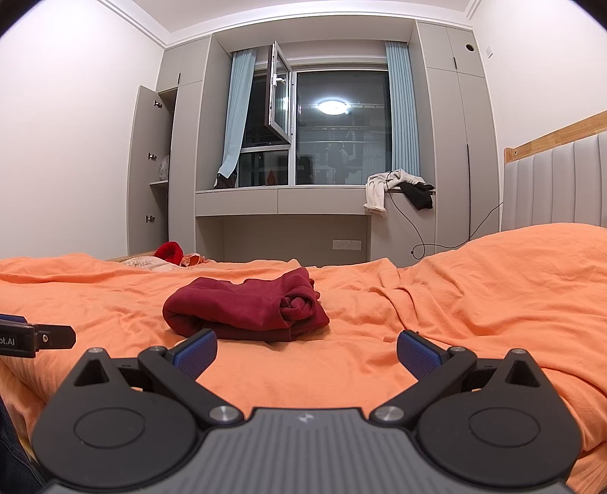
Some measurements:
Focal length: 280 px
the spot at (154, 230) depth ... 2.32 m
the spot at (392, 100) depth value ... 2.18 m
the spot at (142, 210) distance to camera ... 2.13 m
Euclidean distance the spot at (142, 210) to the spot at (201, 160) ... 0.69 m
